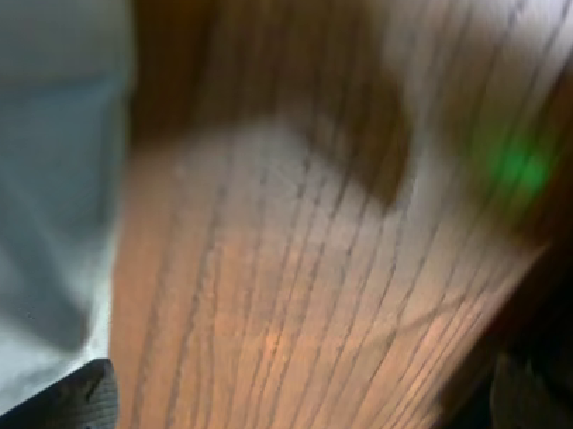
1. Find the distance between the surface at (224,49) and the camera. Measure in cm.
Approx. 8.7 cm.
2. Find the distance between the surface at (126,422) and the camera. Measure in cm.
Approx. 15.5 cm.
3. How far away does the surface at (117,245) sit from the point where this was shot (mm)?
Approx. 111 mm.
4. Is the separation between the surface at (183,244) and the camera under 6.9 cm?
No.
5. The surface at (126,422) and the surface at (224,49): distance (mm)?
Approx. 130 mm.
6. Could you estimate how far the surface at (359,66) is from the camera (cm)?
Approx. 9.2 cm.
